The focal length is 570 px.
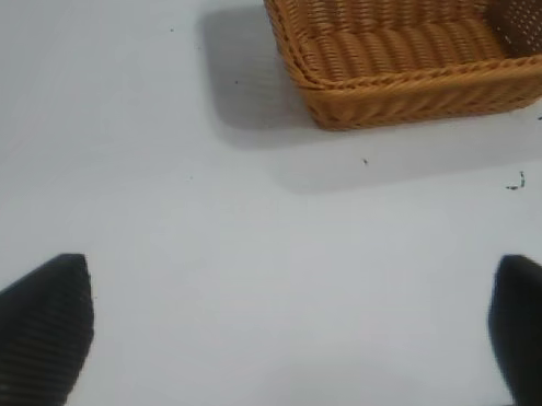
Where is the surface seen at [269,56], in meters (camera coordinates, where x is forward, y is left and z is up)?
(0.511, 0.001, 0.134)

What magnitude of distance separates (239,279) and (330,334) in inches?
2.74

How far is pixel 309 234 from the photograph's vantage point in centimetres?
40.3

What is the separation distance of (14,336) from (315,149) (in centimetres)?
36.5

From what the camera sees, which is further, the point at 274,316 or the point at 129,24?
the point at 129,24

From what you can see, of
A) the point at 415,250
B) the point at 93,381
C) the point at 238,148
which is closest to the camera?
the point at 93,381

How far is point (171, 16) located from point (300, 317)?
0.327 m

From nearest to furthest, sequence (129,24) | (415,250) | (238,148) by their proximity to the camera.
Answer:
(415,250) < (238,148) < (129,24)

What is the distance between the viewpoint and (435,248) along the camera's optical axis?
39.7 centimetres

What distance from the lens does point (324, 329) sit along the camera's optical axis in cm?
36.3

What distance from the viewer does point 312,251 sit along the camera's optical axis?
395 mm

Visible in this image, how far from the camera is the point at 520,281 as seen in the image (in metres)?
0.109

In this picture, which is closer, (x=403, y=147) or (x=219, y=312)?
(x=219, y=312)

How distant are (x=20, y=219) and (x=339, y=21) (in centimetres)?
31.4

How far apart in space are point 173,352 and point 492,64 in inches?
11.40

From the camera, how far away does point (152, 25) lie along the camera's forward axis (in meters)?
0.532

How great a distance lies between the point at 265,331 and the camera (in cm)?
36.2

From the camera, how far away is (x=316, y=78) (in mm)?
380

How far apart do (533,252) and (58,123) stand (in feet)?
1.230

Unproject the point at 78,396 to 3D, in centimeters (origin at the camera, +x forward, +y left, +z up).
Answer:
(34.5, 11.2, -11.2)

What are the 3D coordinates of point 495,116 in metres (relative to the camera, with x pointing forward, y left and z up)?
(0.469, -0.190, 0.073)

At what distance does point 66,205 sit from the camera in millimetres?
415

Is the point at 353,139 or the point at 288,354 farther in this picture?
the point at 353,139
